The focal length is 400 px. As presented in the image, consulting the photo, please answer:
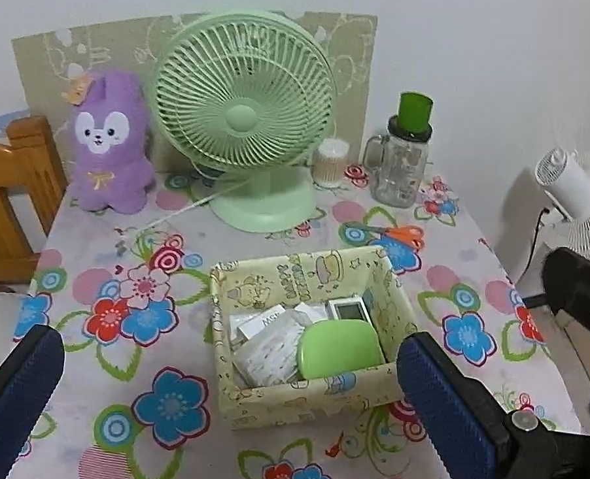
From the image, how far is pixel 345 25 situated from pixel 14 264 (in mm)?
824

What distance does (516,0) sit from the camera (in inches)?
22.81

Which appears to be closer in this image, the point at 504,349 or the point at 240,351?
the point at 240,351

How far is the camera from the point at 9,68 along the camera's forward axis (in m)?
0.488

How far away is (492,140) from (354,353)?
25.24 inches

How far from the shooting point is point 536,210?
994 mm

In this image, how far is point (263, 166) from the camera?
1.654ft

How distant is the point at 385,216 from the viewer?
64.7cm

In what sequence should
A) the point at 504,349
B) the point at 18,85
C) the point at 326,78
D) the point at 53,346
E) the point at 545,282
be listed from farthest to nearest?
1. the point at 18,85
2. the point at 504,349
3. the point at 326,78
4. the point at 545,282
5. the point at 53,346

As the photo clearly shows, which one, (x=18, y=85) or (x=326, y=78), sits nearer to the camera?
(x=326, y=78)

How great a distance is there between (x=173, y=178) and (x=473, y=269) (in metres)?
0.525

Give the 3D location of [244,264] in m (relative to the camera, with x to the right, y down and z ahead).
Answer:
(-0.052, 0.027, 0.421)

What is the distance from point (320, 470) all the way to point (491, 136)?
742 mm

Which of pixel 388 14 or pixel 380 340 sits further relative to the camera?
pixel 388 14

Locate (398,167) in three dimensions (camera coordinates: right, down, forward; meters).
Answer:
(0.165, -0.110, 0.615)

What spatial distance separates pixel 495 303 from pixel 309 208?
0.325 metres

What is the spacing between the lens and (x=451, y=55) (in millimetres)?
643

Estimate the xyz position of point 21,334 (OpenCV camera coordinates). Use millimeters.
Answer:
(-347, 131, 423)

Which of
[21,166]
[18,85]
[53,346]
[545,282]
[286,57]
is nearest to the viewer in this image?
[53,346]

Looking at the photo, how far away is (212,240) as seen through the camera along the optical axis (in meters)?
0.580

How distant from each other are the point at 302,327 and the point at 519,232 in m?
0.910

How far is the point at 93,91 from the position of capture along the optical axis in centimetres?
52.5

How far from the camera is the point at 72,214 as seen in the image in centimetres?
59.3
